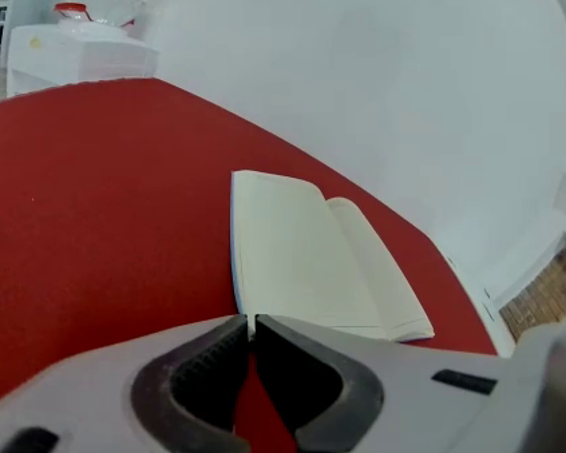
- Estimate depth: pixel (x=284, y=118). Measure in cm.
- approximately 53.7 cm
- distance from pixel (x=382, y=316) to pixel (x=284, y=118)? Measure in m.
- approximately 0.541 m
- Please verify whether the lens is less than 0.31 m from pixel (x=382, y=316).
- yes
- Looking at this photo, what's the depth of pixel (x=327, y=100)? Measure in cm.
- approximately 51.2 cm
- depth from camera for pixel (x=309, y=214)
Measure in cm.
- approximately 22.4 cm
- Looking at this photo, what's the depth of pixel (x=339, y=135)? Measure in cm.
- approximately 57.3 cm
